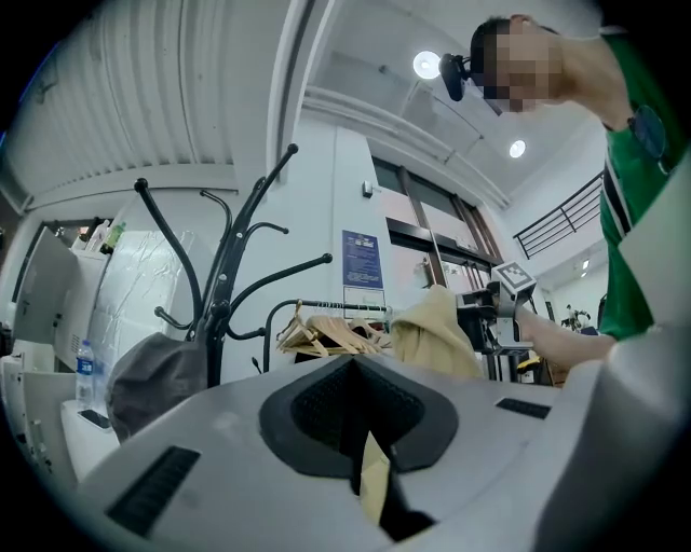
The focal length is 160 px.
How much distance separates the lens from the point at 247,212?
30.1 centimetres

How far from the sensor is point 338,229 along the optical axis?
1.224m

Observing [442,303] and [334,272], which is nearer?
[442,303]

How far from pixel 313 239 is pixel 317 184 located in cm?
64.4

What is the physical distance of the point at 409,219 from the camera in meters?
2.298

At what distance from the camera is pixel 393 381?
0.239 ft

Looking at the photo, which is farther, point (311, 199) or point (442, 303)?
point (311, 199)

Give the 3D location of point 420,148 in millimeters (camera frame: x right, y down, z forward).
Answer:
(1458, -2576, 2630)

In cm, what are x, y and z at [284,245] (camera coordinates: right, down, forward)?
(-42.0, -20.3, 103.1)

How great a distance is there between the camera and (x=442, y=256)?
6.855 ft

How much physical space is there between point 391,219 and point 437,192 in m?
2.322

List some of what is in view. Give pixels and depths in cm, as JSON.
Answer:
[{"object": "coat rack", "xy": [220, 308], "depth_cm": 14.3}, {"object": "beige garment", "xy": [433, 334], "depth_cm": 21.1}]

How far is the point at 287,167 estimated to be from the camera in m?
1.140

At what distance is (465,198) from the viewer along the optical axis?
3431mm

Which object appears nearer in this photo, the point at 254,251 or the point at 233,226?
the point at 233,226

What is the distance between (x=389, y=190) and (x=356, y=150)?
0.839 m

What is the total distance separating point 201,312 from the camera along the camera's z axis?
0.677 feet

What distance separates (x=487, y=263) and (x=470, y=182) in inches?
88.41
